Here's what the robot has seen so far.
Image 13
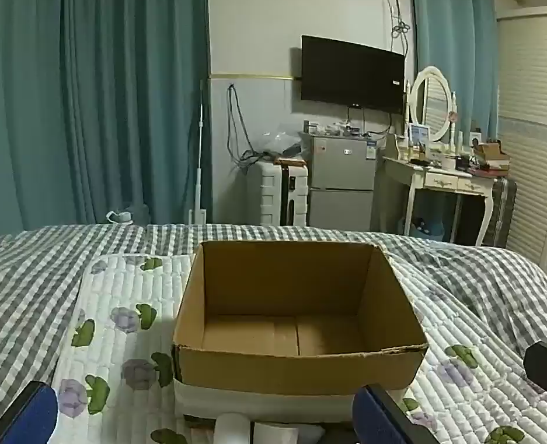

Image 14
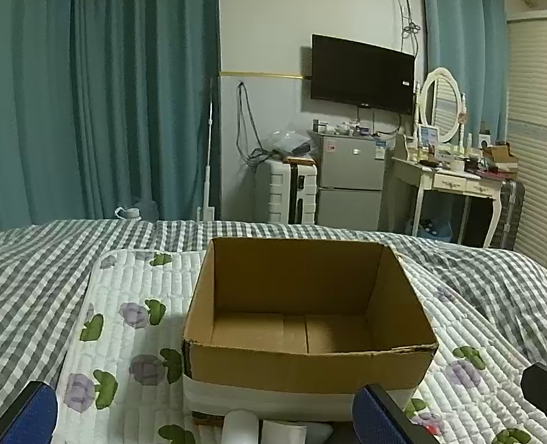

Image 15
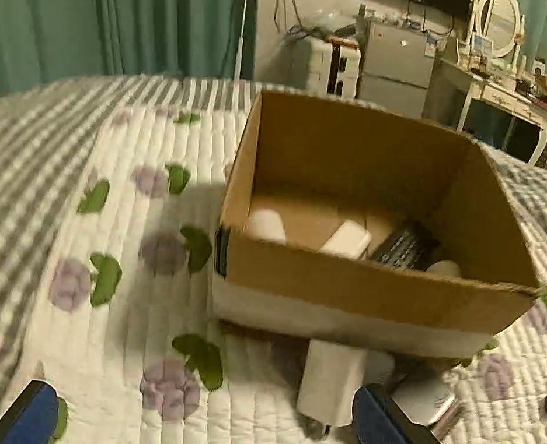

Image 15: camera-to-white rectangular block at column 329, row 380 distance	21 cm
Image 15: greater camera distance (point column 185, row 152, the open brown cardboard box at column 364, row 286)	point column 185, row 152
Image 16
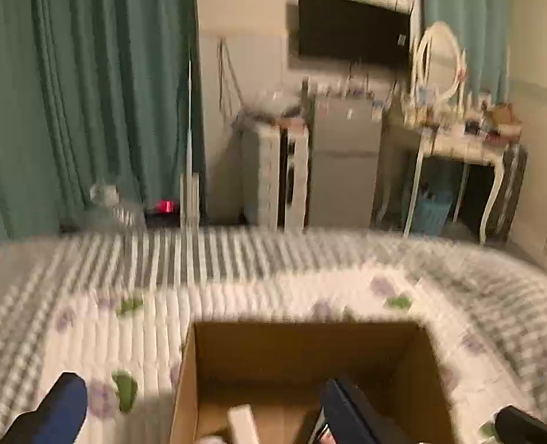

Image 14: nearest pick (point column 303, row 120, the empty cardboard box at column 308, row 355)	the empty cardboard box at column 308, row 355
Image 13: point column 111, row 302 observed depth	43 cm
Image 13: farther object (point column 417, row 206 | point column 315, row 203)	point column 417, row 206
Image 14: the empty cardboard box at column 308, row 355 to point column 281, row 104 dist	211 cm
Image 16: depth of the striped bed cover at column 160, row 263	51 cm
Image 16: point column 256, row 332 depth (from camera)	30 cm
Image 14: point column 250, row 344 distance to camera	40 cm
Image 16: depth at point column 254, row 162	183 cm
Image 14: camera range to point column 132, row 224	66 cm
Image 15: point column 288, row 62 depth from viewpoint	201 cm
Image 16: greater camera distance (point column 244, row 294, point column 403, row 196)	point column 403, row 196
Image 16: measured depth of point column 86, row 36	169 cm
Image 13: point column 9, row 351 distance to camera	26 cm
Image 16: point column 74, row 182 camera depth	197 cm
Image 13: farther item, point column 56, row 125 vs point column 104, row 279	point column 56, row 125
